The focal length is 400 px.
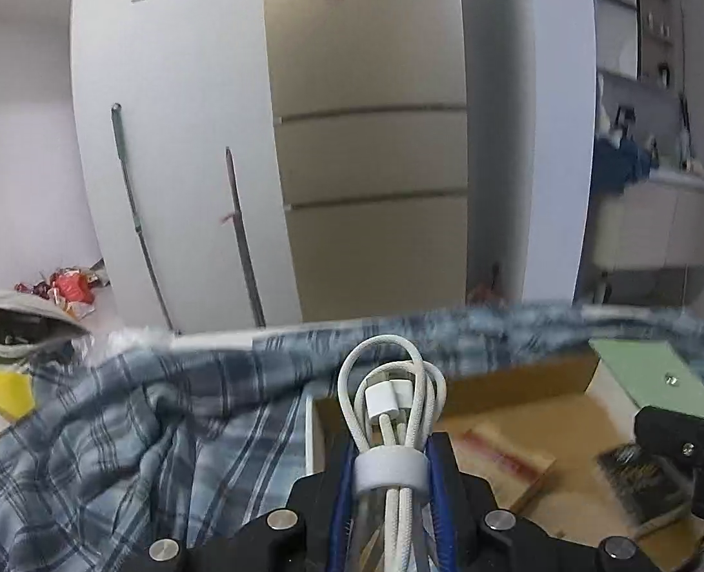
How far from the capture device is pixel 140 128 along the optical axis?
1.376 metres

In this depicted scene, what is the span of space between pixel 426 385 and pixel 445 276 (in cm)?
111.5

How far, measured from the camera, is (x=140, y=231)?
1536mm

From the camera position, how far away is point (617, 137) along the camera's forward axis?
45.79 inches

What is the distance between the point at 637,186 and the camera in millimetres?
1145

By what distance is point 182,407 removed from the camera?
0.286 m

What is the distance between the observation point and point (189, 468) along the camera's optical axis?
244 mm

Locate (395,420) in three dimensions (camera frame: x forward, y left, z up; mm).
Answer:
(120, -13, -43)

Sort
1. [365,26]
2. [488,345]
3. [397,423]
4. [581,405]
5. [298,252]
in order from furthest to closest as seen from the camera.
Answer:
[298,252], [365,26], [488,345], [581,405], [397,423]

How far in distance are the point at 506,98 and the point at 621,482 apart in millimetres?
1381

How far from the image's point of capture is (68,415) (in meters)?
0.261

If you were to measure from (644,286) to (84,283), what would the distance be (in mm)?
3725

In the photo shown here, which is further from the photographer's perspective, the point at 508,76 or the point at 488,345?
the point at 508,76

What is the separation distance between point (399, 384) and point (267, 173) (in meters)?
1.378

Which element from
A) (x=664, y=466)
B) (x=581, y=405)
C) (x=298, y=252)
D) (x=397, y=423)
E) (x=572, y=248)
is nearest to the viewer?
(x=397, y=423)

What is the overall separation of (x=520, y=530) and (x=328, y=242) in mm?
1088

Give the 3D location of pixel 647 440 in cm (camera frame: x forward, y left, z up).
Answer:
(11.2, -11.2, -5.5)

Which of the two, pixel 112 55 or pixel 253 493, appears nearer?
pixel 253 493

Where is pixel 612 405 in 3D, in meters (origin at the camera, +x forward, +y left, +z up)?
(0.258, -0.208, -0.091)

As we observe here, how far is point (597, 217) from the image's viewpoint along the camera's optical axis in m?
1.281

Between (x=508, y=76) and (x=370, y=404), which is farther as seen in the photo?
(x=508, y=76)

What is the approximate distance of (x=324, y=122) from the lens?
994mm

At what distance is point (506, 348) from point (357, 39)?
0.913 metres
